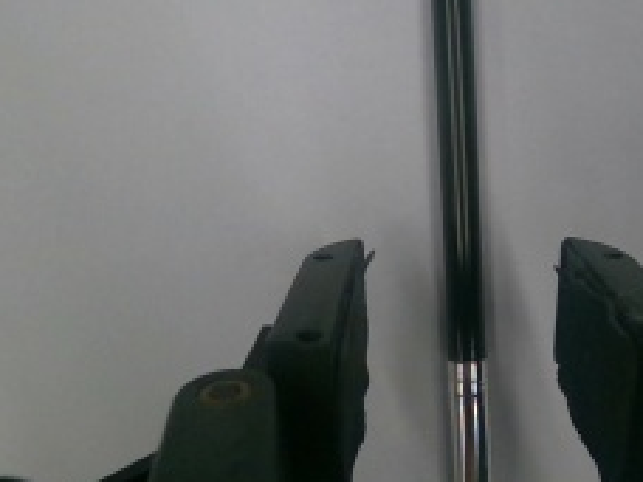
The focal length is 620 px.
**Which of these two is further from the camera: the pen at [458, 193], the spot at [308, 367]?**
The pen at [458, 193].

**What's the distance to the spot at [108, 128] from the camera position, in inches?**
5.1 inches.

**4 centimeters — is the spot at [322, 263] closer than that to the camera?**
No.

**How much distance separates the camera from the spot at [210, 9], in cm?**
12.5 centimeters.

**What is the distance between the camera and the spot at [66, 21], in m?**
0.129 meters.

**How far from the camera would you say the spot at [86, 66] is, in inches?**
5.1 inches.

